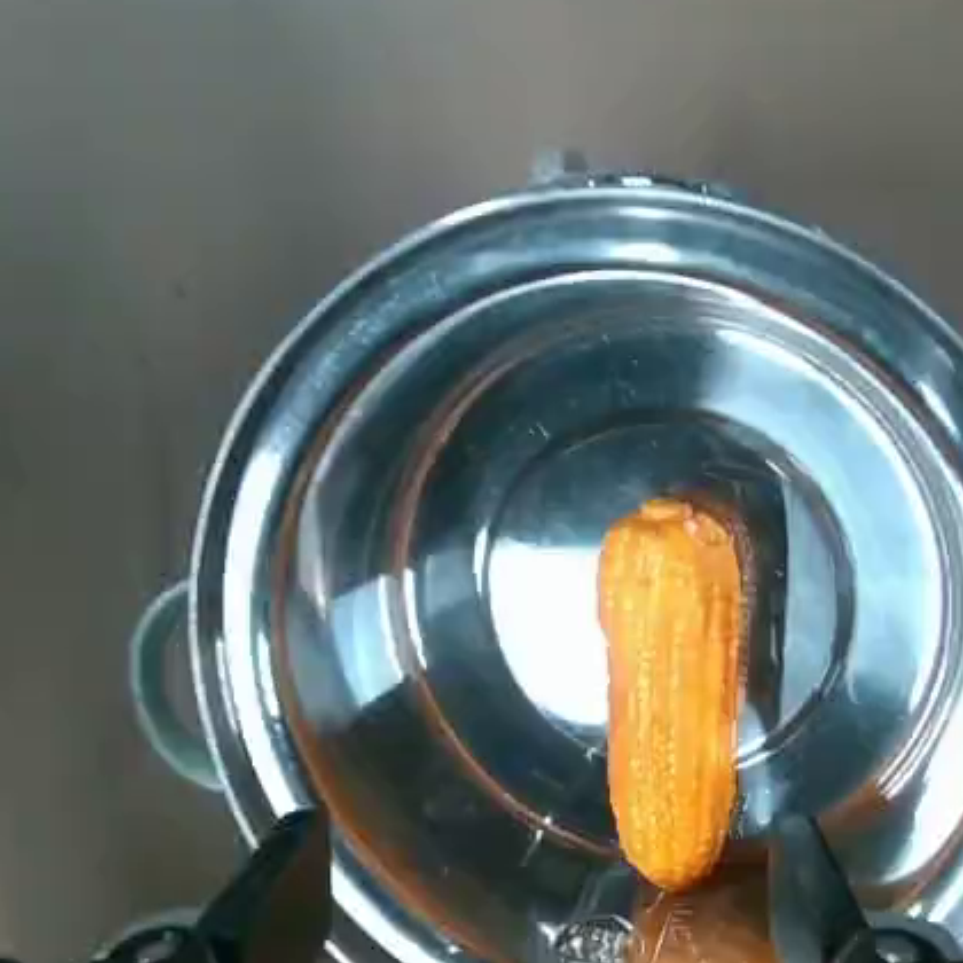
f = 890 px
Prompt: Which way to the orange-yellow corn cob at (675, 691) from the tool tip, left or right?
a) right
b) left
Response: a

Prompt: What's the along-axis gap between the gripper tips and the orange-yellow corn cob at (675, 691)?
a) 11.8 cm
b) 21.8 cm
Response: a

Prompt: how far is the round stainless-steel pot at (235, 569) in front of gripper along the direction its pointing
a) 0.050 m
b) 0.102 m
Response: b

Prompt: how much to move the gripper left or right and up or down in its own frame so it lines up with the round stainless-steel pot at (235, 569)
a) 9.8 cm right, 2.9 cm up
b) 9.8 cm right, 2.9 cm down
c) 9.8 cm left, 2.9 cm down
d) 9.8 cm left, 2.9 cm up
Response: d

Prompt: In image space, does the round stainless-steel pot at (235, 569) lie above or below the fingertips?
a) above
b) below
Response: a

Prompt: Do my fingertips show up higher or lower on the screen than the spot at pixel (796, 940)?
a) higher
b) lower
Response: a

